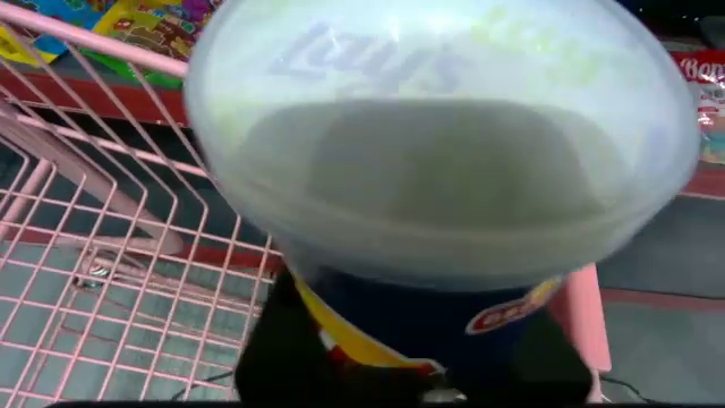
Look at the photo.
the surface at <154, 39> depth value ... 40.5 cm
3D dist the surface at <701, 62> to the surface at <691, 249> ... 61.9 cm
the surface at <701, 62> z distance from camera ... 49.1 cm
